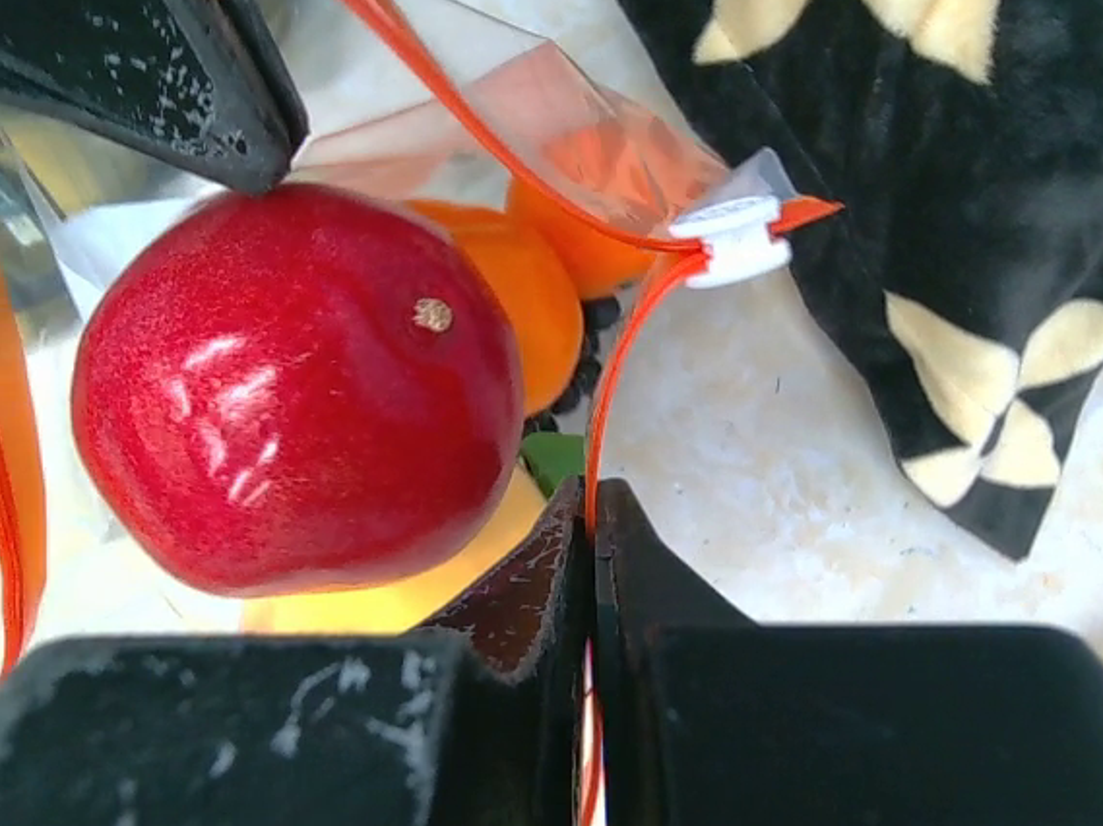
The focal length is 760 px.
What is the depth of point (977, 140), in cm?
24.9
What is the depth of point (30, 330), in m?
0.347
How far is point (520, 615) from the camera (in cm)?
7.8
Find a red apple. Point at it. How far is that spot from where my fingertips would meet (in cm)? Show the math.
Where the fingertips would meet: pixel (597, 480), depth ≈ 14.9 cm
Red apple: pixel (299, 371), depth ≈ 12.2 cm
Ahead = object depth - fingertip depth = 12.2 - 14.9 = -2.7 cm
Right of the fingertips ≈ -4.7 cm
Down from the fingertips ≈ -2.1 cm
Total distance = √(ahead² + right² + down²) = √((-2.7)² + (-4.7)² + (-2.1)²) = 5.8 cm
